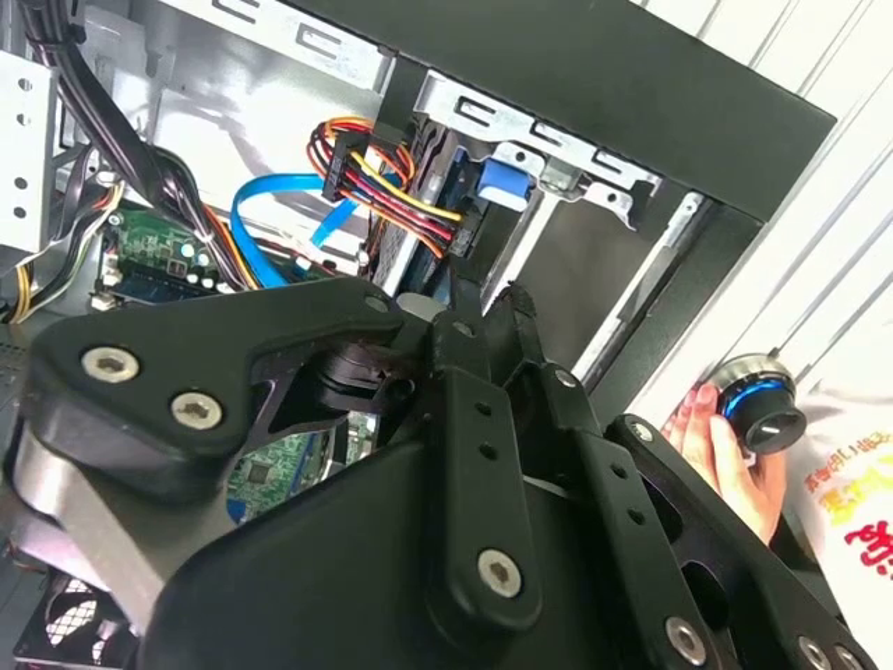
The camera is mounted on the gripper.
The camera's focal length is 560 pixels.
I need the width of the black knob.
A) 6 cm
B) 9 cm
A

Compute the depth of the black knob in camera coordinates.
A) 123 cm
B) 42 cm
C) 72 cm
B

